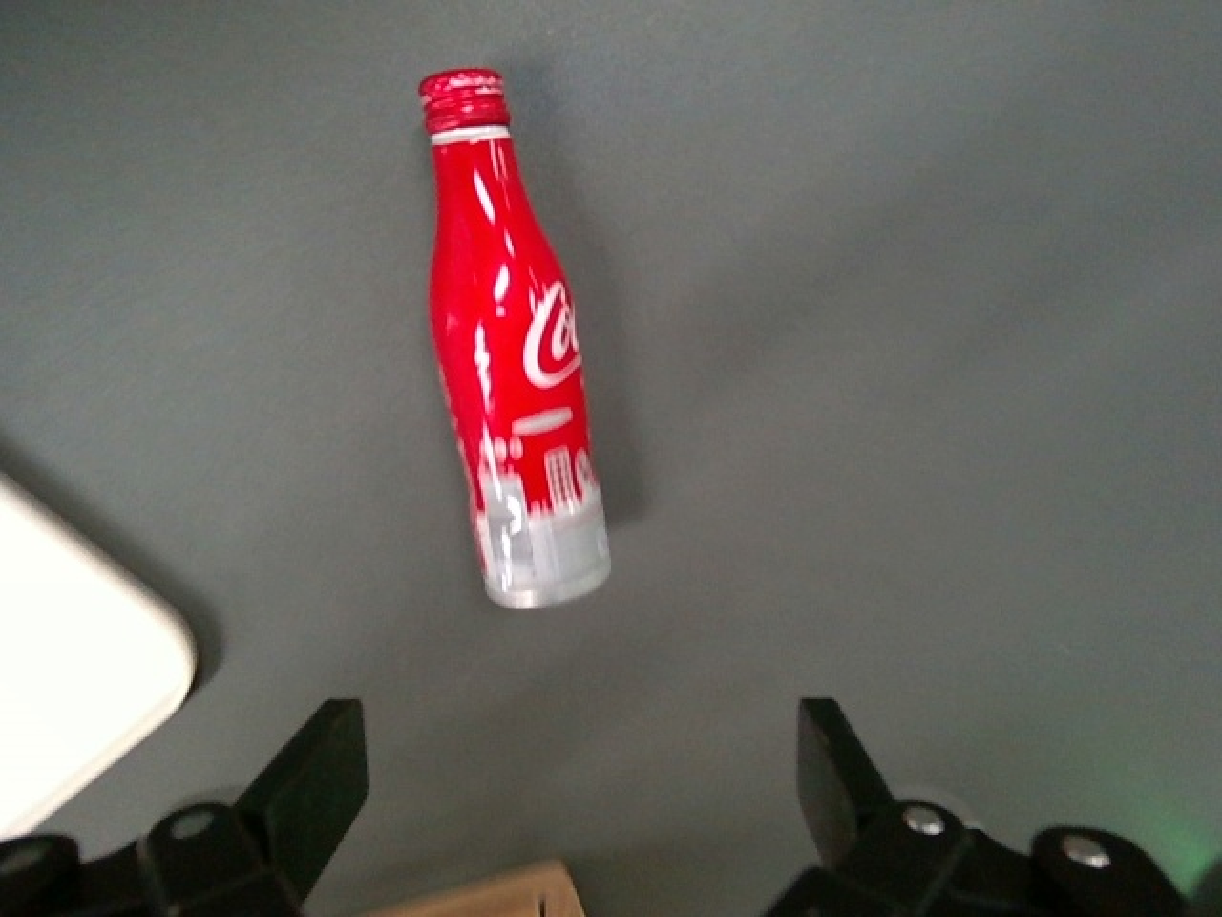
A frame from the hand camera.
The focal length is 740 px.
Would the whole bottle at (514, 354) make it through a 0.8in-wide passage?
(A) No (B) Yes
(A)
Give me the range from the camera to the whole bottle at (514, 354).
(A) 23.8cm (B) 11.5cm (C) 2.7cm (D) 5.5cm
(A)
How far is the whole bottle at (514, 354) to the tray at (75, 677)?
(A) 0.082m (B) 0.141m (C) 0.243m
(C)
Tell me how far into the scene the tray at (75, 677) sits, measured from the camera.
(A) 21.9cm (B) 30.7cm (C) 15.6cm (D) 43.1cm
(B)
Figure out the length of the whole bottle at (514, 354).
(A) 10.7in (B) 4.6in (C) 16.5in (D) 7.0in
(D)
